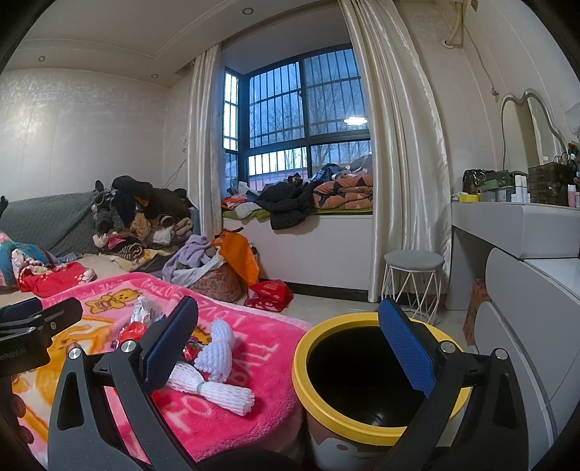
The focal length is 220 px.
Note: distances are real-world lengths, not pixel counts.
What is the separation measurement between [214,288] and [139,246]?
73.6cm

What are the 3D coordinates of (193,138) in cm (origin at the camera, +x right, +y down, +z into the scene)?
(-91.8, -96.2, 186.1)

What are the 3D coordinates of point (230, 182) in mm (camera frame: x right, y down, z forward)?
(-698, -661, 2548)

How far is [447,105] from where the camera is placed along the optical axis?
1.006 m

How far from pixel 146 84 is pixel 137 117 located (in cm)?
54.7

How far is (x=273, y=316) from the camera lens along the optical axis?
1.576 ft

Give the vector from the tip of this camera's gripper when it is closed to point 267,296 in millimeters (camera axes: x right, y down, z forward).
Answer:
(-155, 389, 1460)

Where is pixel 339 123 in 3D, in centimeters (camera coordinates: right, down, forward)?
(53.7, -122.2, 210.8)

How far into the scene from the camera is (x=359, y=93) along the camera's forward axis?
1.945m

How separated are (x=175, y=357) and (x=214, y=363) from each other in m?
0.208

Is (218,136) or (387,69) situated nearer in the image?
(387,69)

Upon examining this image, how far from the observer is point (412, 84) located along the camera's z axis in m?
1.025

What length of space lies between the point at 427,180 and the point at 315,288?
114.1 centimetres

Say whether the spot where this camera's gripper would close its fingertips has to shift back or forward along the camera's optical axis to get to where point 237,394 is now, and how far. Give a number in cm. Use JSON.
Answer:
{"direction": "forward", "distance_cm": 9.3}

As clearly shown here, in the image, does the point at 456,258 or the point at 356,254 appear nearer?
the point at 456,258

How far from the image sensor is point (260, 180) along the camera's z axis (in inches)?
106.06

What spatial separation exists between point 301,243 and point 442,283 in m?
1.072

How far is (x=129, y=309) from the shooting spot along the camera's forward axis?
47.5 cm

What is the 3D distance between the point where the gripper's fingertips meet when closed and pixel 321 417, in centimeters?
16.1

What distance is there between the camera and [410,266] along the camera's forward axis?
0.978m

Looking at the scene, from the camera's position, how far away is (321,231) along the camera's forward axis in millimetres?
1616

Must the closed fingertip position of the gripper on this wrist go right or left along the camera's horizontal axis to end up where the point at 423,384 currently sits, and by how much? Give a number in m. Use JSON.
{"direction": "right", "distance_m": 0.053}

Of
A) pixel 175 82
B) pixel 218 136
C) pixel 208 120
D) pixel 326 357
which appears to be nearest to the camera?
pixel 326 357

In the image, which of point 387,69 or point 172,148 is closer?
point 387,69

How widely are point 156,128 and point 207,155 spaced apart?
125.8 cm

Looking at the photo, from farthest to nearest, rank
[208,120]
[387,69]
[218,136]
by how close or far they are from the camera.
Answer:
[218,136] → [208,120] → [387,69]

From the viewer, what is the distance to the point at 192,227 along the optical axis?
6.291ft
